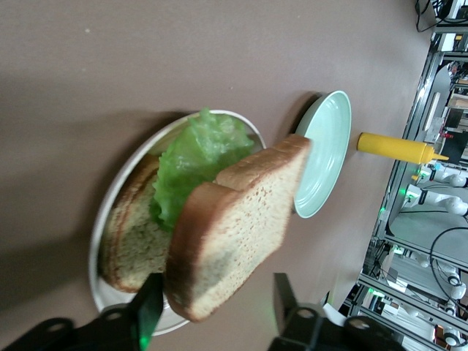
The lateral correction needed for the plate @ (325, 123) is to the right.
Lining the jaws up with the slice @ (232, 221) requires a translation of 0.008 m to the right and 0.040 m up.
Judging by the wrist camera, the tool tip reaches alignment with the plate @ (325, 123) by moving up.
